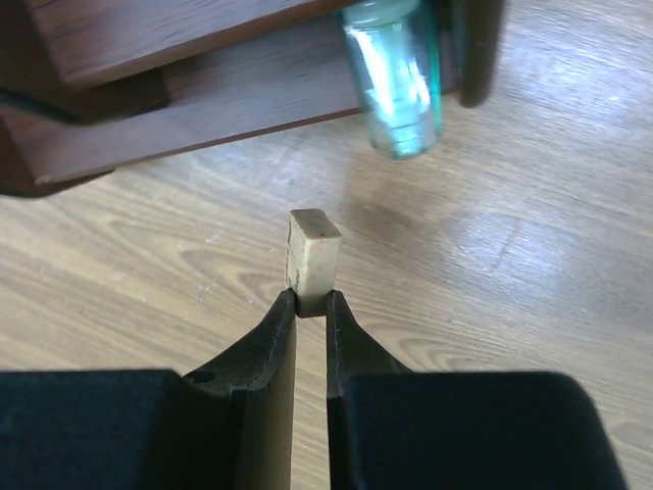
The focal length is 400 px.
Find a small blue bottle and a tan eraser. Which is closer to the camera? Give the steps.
Small blue bottle: at (391, 33), depth ≈ 10.1 cm
Tan eraser: at (313, 237), depth ≈ 12.6 cm
Depths: 10.1 < 12.6
Closer to the camera: small blue bottle
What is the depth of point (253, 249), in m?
0.21
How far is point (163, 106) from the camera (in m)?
0.14
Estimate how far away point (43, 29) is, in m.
0.09
